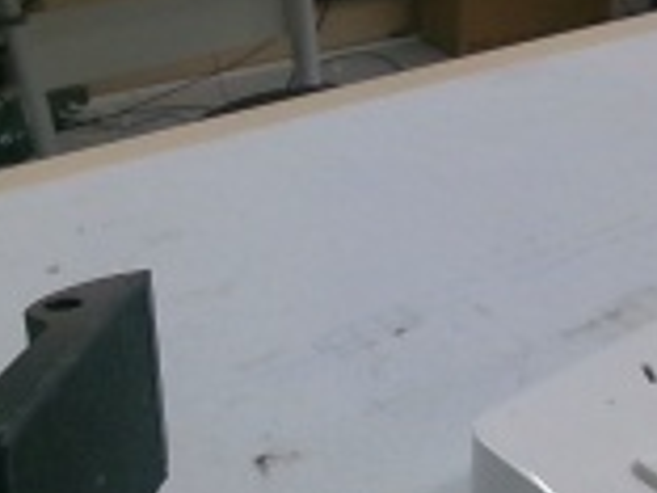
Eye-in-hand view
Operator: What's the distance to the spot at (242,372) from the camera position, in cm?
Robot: roughly 30.6 centimeters
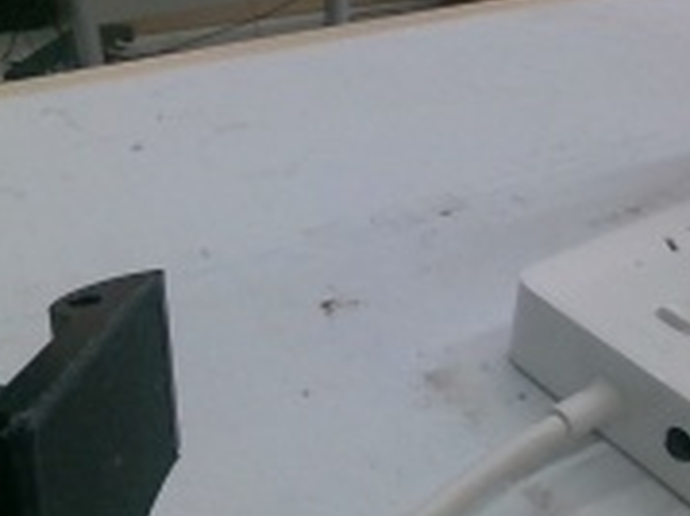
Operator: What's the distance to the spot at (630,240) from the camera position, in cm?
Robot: roughly 25.7 centimeters
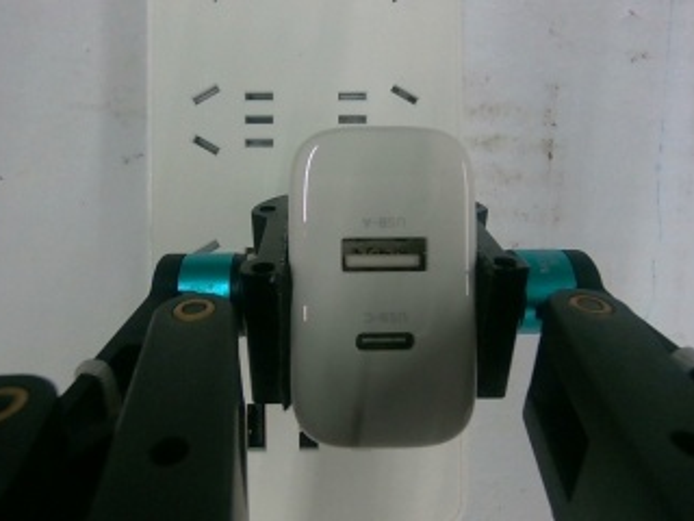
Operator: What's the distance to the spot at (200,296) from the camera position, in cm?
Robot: roughly 7.9 centimeters
